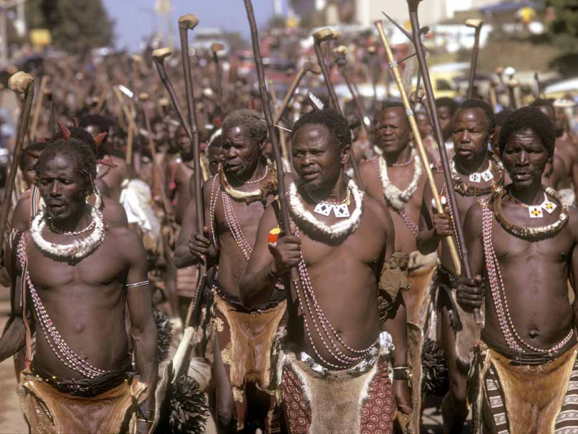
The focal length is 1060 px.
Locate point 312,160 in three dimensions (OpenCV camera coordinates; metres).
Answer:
(0.11, -0.26, 4.90)

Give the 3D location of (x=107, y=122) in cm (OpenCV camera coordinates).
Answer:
(-153, -80, 903)

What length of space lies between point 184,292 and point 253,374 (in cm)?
297

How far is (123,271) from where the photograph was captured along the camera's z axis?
4751 mm

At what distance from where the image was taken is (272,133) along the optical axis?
4.72 m

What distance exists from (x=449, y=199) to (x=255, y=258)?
1025mm

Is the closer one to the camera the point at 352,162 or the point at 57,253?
the point at 57,253

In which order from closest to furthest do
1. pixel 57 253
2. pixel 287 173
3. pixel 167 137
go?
pixel 57 253, pixel 287 173, pixel 167 137

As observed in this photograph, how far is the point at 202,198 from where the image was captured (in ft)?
21.0

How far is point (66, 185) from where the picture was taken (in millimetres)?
4667

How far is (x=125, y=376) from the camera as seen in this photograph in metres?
4.84

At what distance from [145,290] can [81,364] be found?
17.0 inches

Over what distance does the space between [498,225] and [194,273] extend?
4.41 meters

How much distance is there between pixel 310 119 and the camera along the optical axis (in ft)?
16.5

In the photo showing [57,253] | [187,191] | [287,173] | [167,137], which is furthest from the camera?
[167,137]

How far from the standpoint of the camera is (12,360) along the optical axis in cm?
1034

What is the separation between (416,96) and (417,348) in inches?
95.8

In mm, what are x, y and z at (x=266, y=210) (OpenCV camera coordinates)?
(-108, -30, 5180)

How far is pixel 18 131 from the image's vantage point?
488 centimetres

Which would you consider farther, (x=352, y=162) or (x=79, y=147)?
(x=352, y=162)

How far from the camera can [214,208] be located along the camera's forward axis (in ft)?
21.4

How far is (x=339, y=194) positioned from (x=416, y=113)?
530 cm

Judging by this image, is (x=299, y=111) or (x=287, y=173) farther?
(x=299, y=111)
